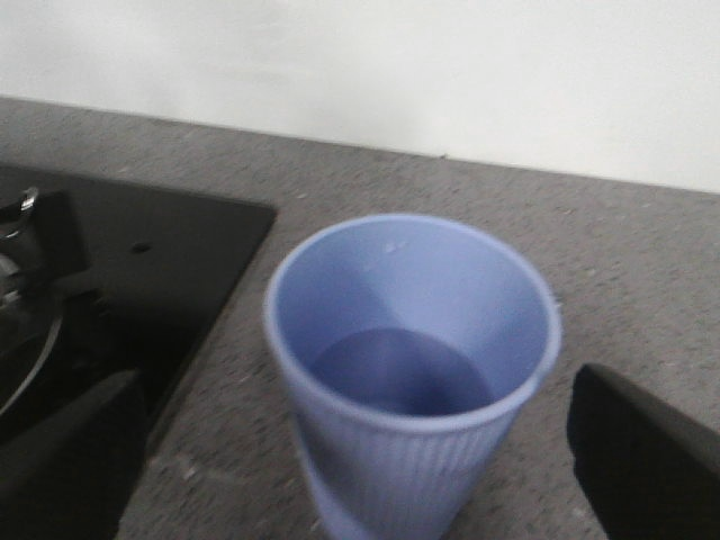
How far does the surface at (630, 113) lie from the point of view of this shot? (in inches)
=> 15.7 in
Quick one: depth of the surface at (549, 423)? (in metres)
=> 0.255 m
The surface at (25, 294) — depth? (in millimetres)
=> 280 mm
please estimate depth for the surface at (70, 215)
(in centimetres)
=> 27.9 cm
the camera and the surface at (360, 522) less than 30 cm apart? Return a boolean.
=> true
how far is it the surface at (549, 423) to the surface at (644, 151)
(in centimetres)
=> 25.7 cm
